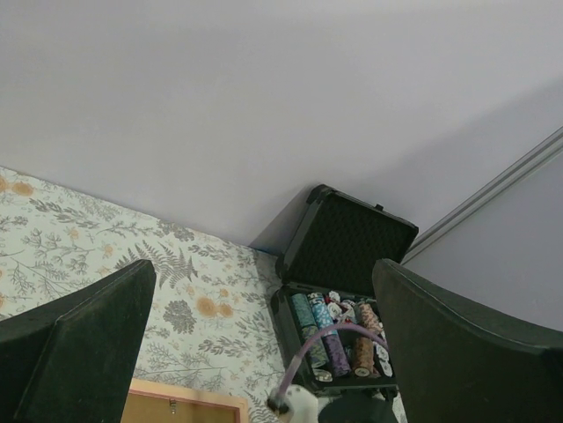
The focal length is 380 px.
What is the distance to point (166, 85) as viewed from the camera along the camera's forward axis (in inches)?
21.69

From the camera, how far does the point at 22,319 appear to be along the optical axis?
0.083 m

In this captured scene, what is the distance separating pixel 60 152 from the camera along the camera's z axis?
586 mm

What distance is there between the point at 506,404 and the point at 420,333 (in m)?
0.037

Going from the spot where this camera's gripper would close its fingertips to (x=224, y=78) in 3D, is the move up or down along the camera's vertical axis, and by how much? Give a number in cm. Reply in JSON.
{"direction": "up", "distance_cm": 21.8}

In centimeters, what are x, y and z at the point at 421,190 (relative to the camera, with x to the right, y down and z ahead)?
(31.9, -4.7, 86.8)

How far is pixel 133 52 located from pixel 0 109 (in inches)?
8.20

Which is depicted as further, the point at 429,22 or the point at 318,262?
the point at 318,262

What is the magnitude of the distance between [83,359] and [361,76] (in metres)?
0.614

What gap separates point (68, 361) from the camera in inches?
3.23

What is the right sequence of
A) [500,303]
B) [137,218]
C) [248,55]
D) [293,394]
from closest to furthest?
[293,394] < [248,55] < [137,218] < [500,303]

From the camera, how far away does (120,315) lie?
0.366ft

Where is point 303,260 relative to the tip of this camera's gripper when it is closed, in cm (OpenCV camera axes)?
(4.9, 7.8, 61.6)

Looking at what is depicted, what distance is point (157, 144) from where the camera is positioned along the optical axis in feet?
2.031

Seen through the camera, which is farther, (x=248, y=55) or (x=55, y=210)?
(x=55, y=210)

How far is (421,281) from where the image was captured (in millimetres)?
115

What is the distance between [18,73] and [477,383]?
60.8cm

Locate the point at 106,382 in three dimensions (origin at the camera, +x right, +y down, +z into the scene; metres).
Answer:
(-0.048, 0.047, 0.102)

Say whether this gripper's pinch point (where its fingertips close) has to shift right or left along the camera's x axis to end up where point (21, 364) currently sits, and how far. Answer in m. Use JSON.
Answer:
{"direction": "left", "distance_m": 0.041}

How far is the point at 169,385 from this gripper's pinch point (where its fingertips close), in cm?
45.5

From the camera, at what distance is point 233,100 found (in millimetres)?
596

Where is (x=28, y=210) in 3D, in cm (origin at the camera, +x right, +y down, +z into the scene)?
(-38.7, -0.2, 56.3)

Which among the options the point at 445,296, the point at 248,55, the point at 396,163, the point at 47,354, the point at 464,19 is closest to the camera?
the point at 47,354

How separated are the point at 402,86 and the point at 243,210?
37.6 centimetres

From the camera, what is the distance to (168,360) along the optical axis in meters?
0.550

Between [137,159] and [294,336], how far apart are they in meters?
0.419

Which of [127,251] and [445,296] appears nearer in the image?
[445,296]
